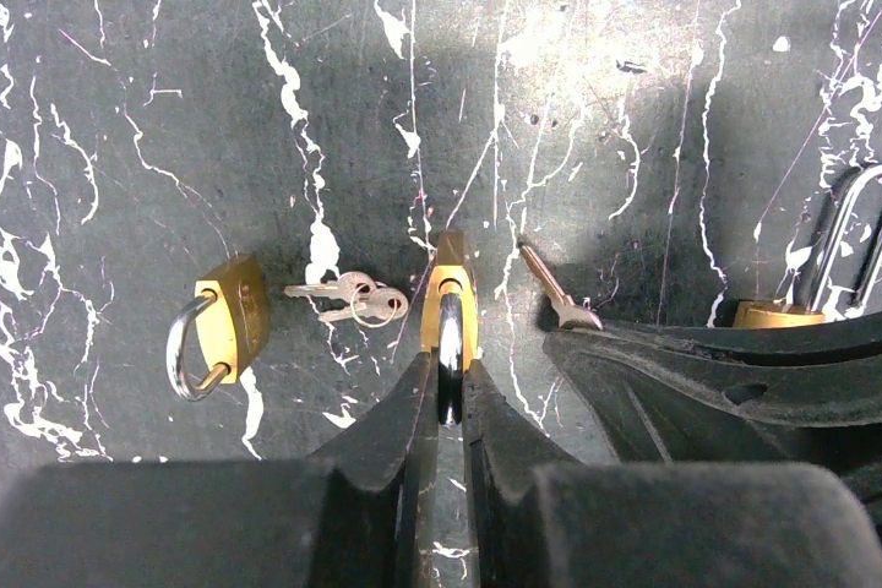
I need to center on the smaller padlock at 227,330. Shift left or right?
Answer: My answer: left.
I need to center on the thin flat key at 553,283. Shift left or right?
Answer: My answer: right.
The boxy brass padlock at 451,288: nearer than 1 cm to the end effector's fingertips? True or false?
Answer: False
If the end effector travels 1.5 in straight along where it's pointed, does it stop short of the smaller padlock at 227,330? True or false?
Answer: False
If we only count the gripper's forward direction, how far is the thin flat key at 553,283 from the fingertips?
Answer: About 0.044 m, forward only.
